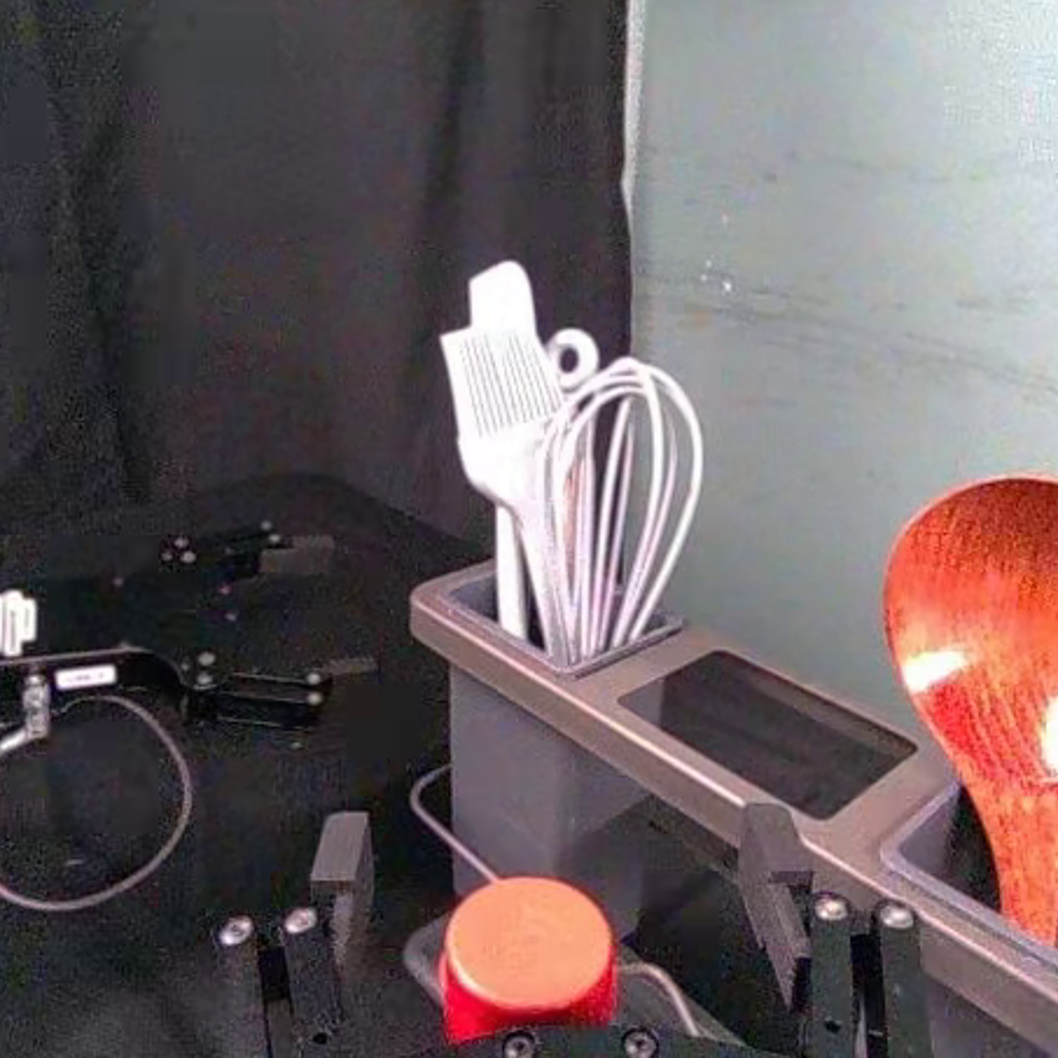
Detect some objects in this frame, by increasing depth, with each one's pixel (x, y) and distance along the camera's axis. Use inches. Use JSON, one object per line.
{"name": "red bottle cap", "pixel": [517, 951], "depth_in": 6.0}
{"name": "gray utensil holder", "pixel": [529, 799], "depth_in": 11.2}
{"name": "white spatula", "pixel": [500, 297], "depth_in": 11.8}

